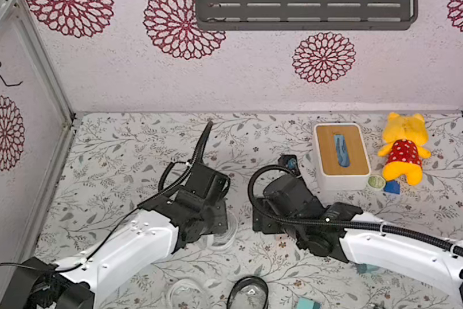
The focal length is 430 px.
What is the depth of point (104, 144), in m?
1.175
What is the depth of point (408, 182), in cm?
108.1
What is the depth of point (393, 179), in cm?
108.0
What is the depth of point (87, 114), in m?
1.244
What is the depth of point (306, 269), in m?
0.940
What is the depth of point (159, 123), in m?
1.225
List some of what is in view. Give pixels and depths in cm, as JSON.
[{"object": "black rimmed round lid", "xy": [247, 299], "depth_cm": 89.3}, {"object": "yellow plush bear toy", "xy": [404, 151], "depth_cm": 106.3}]
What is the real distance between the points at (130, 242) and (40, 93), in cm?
79.8
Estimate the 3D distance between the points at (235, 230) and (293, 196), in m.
0.370
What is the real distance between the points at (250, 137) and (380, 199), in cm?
38.4
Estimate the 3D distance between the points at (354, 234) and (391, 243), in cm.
5.3
